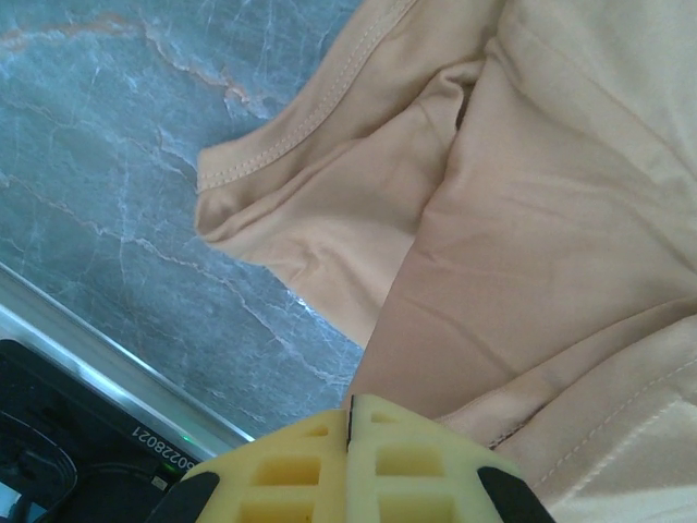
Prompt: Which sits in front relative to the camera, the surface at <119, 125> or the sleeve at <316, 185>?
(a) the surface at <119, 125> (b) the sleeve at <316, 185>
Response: (b)

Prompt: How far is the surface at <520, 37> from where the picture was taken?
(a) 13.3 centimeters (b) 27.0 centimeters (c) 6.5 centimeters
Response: (a)

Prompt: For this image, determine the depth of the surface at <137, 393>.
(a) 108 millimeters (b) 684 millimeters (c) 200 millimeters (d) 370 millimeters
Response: (c)

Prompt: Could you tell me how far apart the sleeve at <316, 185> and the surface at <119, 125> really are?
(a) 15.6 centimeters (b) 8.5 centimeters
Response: (b)

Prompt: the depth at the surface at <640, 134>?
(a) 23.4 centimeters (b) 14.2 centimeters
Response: (b)

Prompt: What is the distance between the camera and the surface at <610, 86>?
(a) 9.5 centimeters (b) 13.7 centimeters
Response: (b)

